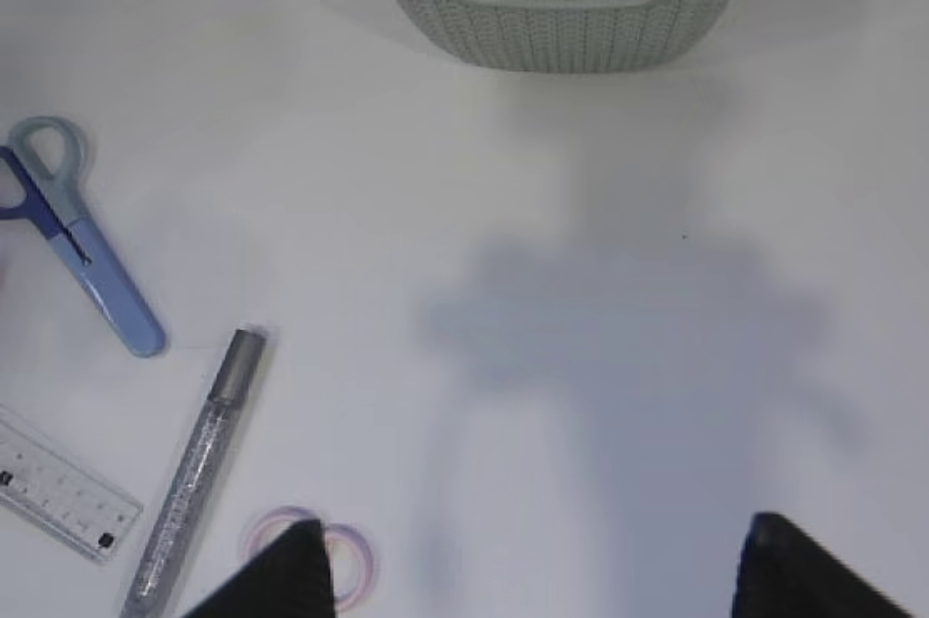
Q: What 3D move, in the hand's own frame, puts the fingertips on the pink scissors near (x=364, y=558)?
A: Left: 6.6 centimetres / down: 14.1 centimetres / forward: 18.1 centimetres
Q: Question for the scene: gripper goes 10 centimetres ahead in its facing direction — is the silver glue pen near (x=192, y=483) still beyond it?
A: Yes
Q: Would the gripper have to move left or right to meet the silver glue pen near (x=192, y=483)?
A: Left
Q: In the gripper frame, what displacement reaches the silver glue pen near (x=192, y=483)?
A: Left: 13.6 centimetres / down: 11.1 centimetres / forward: 19.4 centimetres
